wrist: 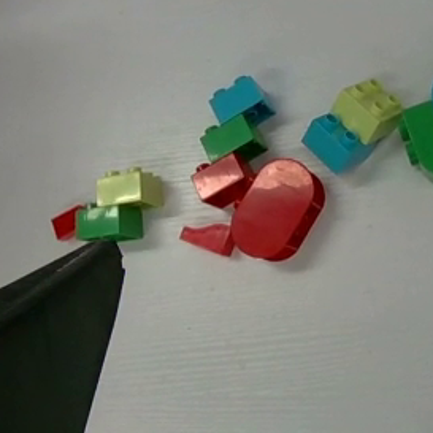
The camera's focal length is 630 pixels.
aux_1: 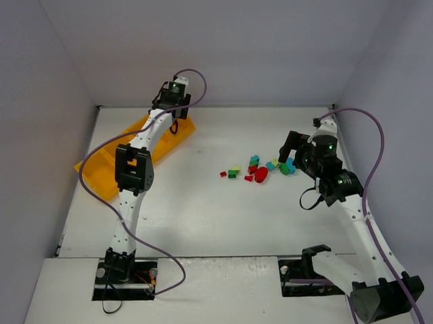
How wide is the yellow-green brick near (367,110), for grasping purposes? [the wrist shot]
About 3.7 centimeters.
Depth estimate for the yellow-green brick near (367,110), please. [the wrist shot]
About 36.6 centimeters.
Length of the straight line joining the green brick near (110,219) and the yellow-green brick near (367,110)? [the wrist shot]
About 17.5 centimeters.
